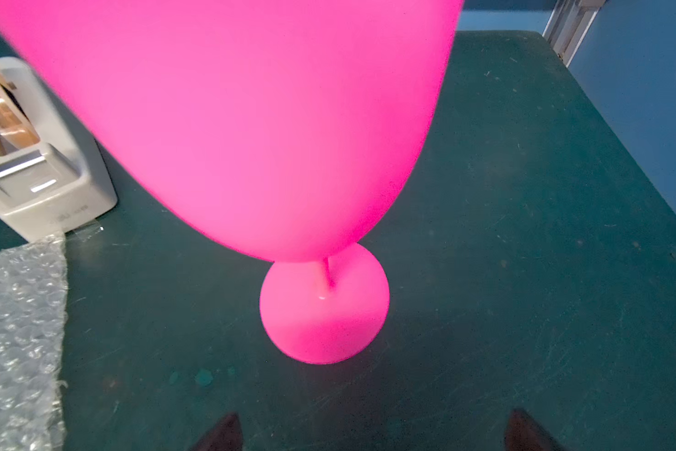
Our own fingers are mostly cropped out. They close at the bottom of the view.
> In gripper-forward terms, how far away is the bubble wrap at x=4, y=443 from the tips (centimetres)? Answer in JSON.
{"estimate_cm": 2.7}
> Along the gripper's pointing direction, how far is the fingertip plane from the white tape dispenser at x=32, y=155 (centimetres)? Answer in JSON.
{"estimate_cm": 11.5}
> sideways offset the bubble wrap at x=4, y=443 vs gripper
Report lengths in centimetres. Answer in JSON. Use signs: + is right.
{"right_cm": -16.5}
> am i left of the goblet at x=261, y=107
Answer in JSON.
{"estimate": false}
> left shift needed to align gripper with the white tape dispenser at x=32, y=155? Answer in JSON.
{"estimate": true}
